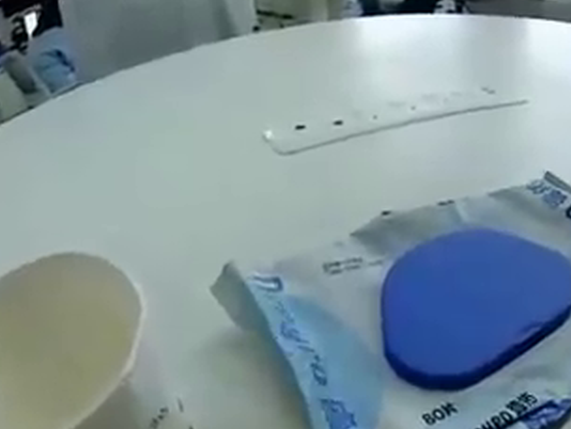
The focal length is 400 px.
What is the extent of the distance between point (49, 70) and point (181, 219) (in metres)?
2.118

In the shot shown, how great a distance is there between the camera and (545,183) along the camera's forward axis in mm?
213

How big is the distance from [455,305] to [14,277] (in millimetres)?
169

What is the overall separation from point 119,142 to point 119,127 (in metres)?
0.053

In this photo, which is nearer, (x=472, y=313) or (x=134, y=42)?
(x=472, y=313)

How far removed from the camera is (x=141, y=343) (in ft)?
0.263

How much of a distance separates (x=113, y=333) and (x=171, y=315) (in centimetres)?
8.6

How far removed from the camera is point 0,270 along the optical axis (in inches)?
9.84

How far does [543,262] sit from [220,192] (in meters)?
0.209

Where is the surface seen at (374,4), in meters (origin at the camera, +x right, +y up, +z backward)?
(0.532, 1.355, -2.246)

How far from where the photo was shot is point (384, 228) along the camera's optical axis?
7.94 inches

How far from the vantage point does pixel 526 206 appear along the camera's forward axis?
204 millimetres

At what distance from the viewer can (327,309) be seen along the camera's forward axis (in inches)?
6.54

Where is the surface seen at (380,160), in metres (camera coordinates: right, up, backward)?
(0.069, 0.040, -0.286)

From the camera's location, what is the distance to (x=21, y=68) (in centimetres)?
174.2

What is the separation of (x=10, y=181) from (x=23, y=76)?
6.359ft

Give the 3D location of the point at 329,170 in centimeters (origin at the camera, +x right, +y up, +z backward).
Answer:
(3.1, 3.2, -28.2)

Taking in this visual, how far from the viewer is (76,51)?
34.81 inches

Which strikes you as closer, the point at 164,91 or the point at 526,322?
the point at 526,322

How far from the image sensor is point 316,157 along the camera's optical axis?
30.2 centimetres

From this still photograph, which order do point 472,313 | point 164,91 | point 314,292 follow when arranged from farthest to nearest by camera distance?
point 164,91 → point 314,292 → point 472,313

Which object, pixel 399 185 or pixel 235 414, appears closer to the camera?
pixel 235 414

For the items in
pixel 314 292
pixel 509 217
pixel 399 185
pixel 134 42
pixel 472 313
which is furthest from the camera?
pixel 134 42
